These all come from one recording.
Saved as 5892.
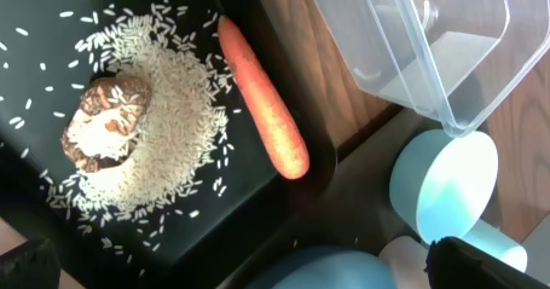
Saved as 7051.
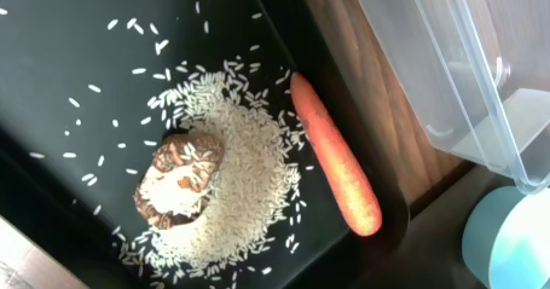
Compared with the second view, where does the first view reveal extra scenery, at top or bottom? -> bottom
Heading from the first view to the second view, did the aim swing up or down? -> up
